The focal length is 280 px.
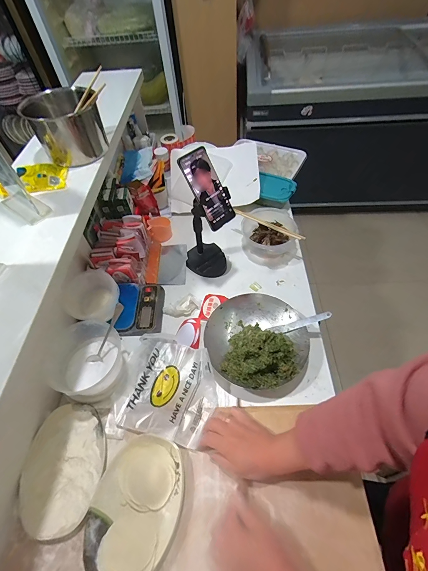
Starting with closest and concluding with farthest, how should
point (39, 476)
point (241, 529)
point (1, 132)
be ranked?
point (241, 529) → point (39, 476) → point (1, 132)

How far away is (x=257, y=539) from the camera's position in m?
0.39

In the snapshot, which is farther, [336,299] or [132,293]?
[336,299]

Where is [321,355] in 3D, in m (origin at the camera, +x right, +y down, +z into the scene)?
(0.238, 0.154, 0.627)

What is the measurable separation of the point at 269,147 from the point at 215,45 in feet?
2.94

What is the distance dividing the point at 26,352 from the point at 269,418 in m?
0.46

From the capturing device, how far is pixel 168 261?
0.82 metres

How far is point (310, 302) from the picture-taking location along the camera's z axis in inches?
28.09

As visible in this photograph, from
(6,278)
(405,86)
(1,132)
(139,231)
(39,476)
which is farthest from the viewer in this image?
(1,132)

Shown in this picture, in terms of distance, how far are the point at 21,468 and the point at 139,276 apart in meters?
0.47

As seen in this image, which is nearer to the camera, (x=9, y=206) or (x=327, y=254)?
(x=9, y=206)

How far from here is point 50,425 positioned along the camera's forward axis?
0.54m

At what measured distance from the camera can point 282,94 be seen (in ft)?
4.60

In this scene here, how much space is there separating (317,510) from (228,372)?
0.852 ft

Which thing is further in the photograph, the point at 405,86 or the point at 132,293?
the point at 405,86

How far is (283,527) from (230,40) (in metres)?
1.93

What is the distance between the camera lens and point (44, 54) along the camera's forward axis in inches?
57.20

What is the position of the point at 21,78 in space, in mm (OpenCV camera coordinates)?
(-1084, -1167, 1608)

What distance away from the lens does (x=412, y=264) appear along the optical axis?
5.785 ft

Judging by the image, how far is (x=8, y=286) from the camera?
0.43 m

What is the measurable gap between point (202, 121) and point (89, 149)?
5.014ft

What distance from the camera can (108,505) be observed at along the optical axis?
0.47 metres

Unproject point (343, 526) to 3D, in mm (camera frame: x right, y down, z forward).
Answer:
(202, 375, 444)
